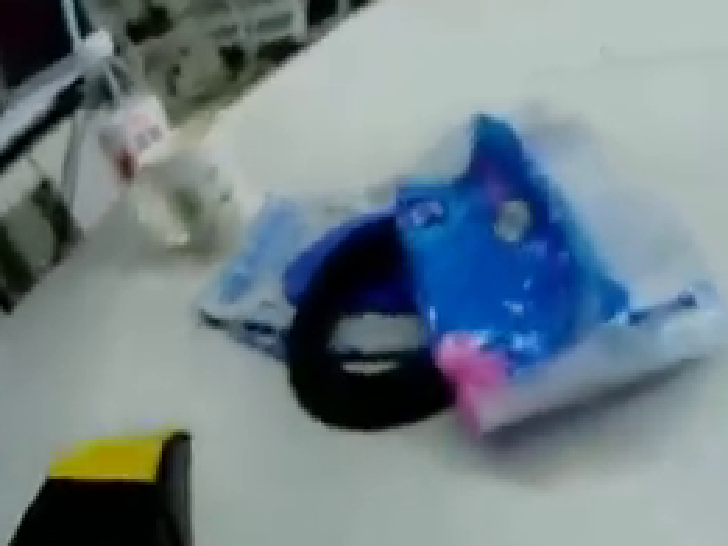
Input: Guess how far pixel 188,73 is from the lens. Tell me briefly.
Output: The camera sees pixel 188,73 at a depth of 169.6 inches.
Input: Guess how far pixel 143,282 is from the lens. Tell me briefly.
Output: The camera sees pixel 143,282 at a depth of 17.7 inches.
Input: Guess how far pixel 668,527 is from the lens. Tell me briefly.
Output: The camera sees pixel 668,527 at a depth of 6.0 inches.
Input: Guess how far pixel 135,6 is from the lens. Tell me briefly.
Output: The camera sees pixel 135,6 at a depth of 193.3 inches.
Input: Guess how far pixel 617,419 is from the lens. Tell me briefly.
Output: The camera sees pixel 617,419 at a depth of 7.5 inches.
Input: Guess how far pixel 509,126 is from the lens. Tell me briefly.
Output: The camera sees pixel 509,126 at a depth of 9.4 inches.
